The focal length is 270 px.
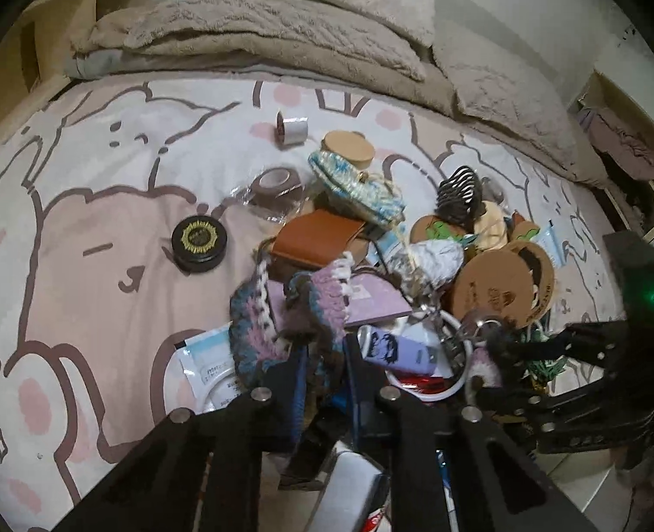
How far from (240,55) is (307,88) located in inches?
6.86

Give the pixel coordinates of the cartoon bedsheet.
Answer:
(88, 152)

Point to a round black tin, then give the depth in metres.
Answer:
[200, 239], 0.204 metres

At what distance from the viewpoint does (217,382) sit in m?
0.157

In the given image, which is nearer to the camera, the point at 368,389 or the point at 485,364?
the point at 368,389

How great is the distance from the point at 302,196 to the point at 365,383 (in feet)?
0.635

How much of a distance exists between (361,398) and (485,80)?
2.721 feet

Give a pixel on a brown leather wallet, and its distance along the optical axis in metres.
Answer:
(319, 238), 0.187 metres

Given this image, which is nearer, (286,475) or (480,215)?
(286,475)

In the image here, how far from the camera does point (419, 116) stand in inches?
17.31

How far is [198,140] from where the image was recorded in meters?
0.269

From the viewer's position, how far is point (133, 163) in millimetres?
228

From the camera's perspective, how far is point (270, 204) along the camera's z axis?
0.232 m

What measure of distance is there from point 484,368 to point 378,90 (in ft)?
1.889

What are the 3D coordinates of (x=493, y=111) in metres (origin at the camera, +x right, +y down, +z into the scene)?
(0.459, -0.431, 0.536)

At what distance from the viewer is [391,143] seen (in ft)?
1.202

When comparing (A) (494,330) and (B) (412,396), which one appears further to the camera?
(A) (494,330)

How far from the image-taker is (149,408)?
0.444 ft

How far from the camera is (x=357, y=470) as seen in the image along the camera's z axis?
14.9 centimetres

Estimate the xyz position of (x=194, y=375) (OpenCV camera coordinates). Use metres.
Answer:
(-0.093, 0.076, 0.158)
